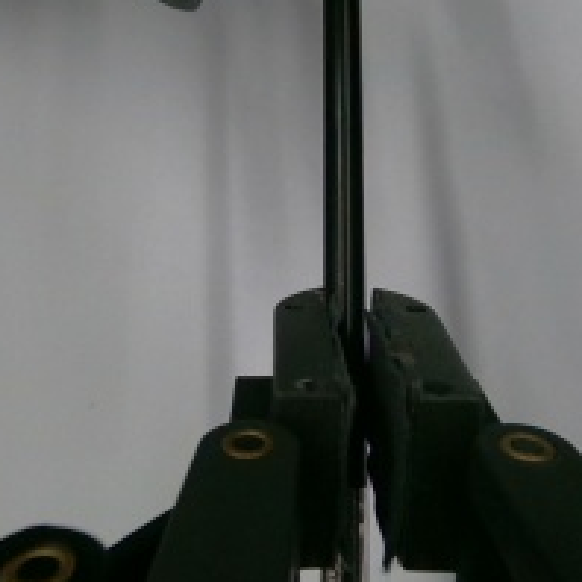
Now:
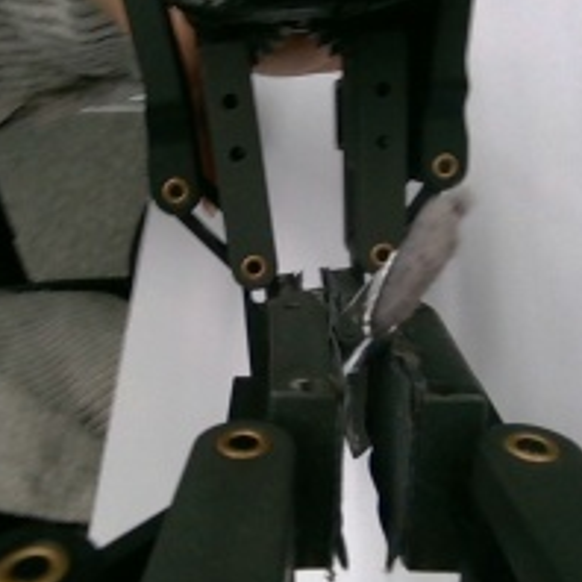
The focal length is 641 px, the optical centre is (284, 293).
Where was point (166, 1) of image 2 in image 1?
moved
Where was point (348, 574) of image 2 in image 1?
hidden
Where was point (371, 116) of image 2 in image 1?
moved
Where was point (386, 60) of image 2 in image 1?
moved
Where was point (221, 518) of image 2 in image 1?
on the gripper
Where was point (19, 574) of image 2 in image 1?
on the gripper
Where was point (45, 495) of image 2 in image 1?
out of view
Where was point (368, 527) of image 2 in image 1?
hidden
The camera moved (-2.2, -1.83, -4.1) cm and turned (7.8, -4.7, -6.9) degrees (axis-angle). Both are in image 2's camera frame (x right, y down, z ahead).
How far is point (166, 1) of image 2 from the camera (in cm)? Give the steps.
In image 1: it moved, so can't triangulate
Depth ≈ 12.8 cm
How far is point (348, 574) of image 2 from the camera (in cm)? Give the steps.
In image 1: hidden, so can't triangulate
Depth ≈ 21.5 cm
